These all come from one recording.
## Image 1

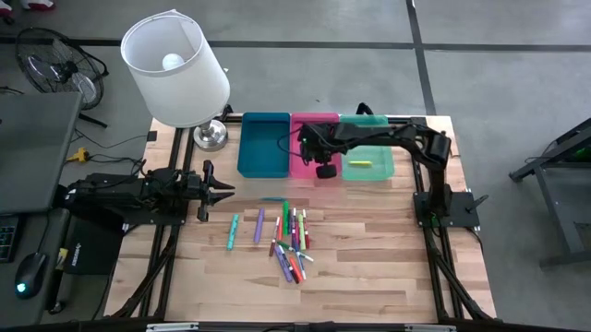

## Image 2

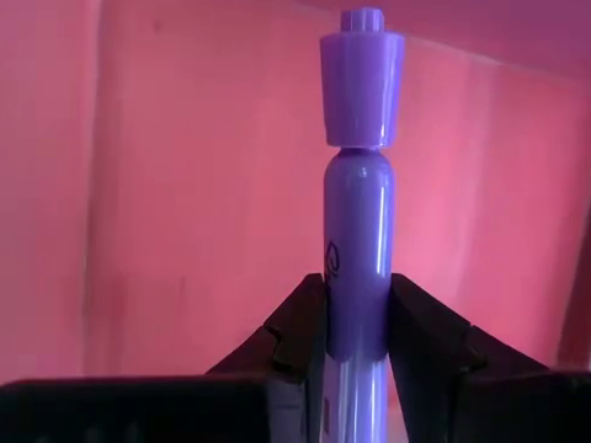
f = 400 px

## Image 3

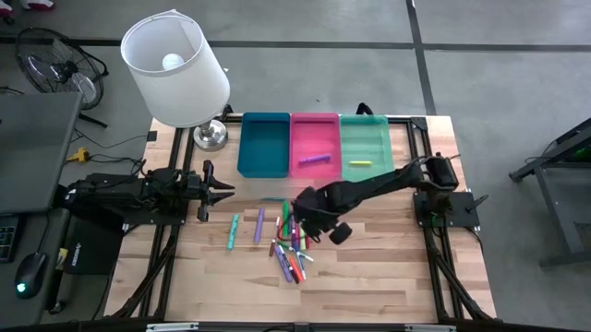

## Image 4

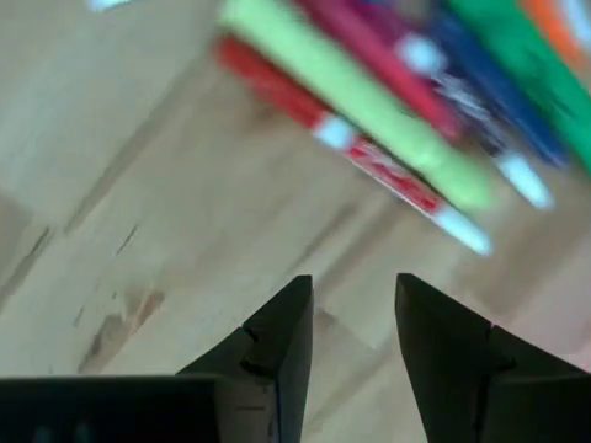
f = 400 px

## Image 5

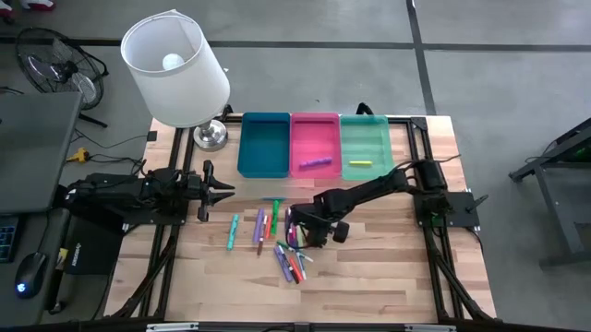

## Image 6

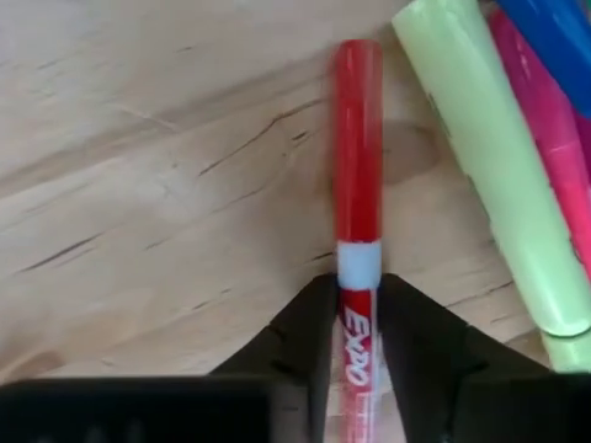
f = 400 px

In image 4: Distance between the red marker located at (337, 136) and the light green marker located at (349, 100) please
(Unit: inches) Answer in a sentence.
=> Between the red marker located at (337, 136) and the light green marker located at (349, 100), the distance is 0.5 in.
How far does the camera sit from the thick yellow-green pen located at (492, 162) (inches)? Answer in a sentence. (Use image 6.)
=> The thick yellow-green pen located at (492, 162) is at a depth of 2.9 in.
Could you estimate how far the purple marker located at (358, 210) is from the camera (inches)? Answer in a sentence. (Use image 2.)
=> The purple marker located at (358, 210) has a depth from the camera of 3.3 in.
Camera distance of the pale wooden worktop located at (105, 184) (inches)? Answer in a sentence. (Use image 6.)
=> The depth at the pale wooden worktop located at (105, 184) is 3.3 in.
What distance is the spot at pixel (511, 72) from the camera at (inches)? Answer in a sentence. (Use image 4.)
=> The estimated depth of the spot at pixel (511, 72) from the camera is 5.8 in.
